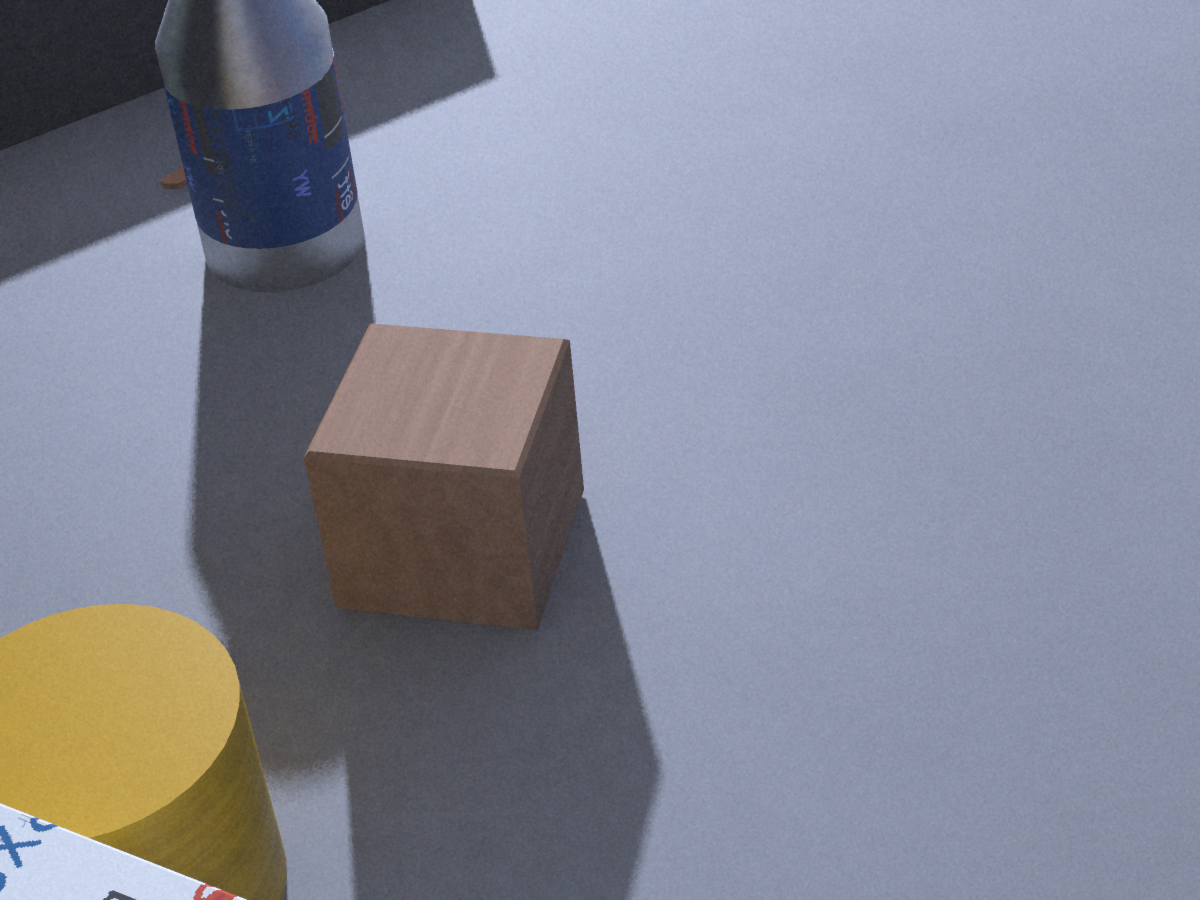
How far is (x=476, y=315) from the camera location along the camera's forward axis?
0.55m

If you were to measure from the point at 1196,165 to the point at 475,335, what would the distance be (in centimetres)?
24.2

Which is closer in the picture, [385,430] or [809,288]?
[385,430]

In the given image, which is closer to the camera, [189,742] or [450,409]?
[189,742]

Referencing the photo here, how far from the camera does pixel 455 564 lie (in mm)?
443

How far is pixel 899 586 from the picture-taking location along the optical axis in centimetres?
45.6

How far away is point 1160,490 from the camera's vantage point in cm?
47.5

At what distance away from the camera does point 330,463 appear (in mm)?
431

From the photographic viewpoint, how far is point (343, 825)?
16.30 inches

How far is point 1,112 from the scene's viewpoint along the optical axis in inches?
24.51

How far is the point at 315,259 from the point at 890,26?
0.22 metres

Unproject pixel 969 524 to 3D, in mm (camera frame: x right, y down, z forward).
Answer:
(87, 18, 470)

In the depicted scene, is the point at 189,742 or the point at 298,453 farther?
the point at 298,453

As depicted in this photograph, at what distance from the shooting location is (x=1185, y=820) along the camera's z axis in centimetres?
40.1

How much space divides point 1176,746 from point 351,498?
18.4 cm

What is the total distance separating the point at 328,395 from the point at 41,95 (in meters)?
0.18

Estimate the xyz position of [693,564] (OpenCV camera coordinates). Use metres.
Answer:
(0.022, 0.027, 0.466)
